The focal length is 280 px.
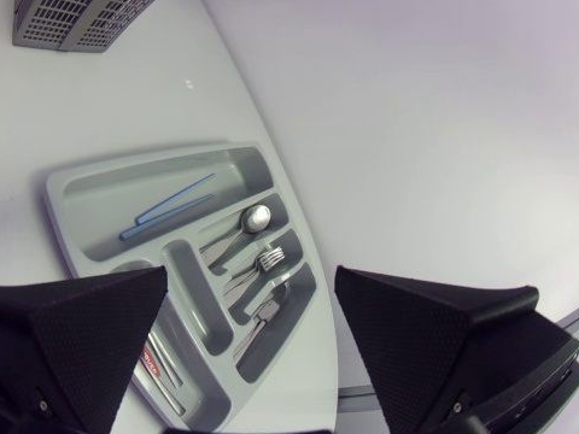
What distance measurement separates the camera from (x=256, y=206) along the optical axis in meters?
0.45

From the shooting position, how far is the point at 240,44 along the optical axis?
2.107 ft

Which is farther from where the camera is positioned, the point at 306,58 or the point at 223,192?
the point at 306,58

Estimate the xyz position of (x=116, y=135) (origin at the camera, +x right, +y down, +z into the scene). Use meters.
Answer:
(-0.195, -0.093, 0.258)

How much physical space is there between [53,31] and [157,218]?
254mm

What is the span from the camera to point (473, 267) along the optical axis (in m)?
0.61

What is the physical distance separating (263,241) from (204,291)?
15.6 cm

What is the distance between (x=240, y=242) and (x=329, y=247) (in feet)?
1.23

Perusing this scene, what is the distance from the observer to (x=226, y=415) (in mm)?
224

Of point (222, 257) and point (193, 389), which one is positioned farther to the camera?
point (222, 257)

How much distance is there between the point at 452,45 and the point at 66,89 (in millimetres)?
759

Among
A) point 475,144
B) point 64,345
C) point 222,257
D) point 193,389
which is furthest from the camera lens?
point 475,144

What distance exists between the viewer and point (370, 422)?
72.6 centimetres

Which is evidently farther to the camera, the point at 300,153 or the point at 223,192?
the point at 300,153

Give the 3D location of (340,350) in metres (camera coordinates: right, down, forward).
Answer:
(0.174, 0.426, 0.798)

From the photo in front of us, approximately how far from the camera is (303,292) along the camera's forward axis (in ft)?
1.55

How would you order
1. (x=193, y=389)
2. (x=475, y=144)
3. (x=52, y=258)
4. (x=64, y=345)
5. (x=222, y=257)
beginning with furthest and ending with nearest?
(x=475, y=144) > (x=222, y=257) > (x=193, y=389) > (x=52, y=258) > (x=64, y=345)

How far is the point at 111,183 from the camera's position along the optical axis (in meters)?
0.23

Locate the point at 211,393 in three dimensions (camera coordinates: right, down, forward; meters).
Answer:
(-0.075, 0.189, 0.238)

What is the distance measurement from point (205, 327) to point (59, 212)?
194 millimetres

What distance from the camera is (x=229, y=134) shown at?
500 mm

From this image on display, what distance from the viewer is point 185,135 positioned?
0.38 meters

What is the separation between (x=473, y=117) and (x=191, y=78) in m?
0.64
